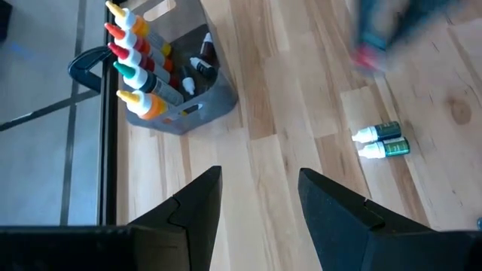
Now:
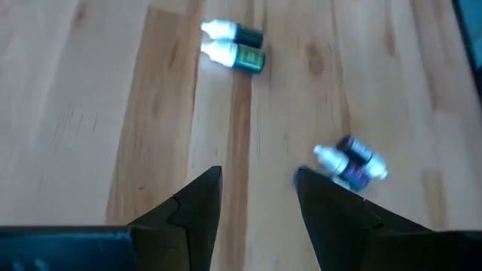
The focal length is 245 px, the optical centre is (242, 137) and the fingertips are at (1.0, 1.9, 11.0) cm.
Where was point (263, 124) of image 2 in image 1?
[429, 188]
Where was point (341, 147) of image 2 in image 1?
out of view
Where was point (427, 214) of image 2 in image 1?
out of view
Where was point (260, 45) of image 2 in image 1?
[400, 132]
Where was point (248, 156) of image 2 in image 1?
[427, 217]
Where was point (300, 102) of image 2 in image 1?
[458, 155]
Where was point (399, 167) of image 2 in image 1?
out of view
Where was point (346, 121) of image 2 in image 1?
out of view
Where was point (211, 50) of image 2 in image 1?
[365, 152]
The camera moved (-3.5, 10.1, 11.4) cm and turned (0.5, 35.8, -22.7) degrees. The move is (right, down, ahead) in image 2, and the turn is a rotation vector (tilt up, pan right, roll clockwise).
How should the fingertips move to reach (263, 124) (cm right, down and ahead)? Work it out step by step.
In image 1: (429, 188)
Lens distortion: small
Without the rotation = (429, 188) rotated by (-0.5, -35.8, 22.7) degrees = (226, 209)
Parallax in y = 209 - 124 = 85 px
Pixels from centre = 209 - 137 = 72 px
Depth = (focal length * move down - pixels from centre * move ahead) / parallax = (245 * 10.1 - 72 * 11.4) / 85 = (2474.5 - 820.8) / 85 = 1653.7 / 85 = 19.5 cm
Right of the camera = (x - centre x) * depth / focal length = (263 - 242) * 19.5 / 245 = 1.7 cm
Down from the camera = (y - centre y) * depth / focal length = (124 - 137) * 19.5 / 245 = -1.0 cm
From the fingertips = (right, down, depth) - fingertips = (1.7, -1.0, 19.5) - (1.0, 1.9, 11.0) = (0.7, -2.9, 8.5) cm
Between the fingers? no
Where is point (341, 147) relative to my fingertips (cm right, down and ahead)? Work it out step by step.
In image 1: out of view, so can't triangulate
Depth ~ 20.3 cm
Right of the camera = (x - centre x) * depth / focal length = (341 - 242) * 20.3 / 245 = 8.2 cm
Down from the camera = (y - centre y) * depth / focal length = (147 - 137) * 20.3 / 245 = 0.8 cm
From the fingertips = (right, down, depth) - fingertips = (8.2, 0.8, 20.3) - (1.0, 1.9, 11.0) = (7.2, -1.1, 9.3) cm
Between the fingers? no
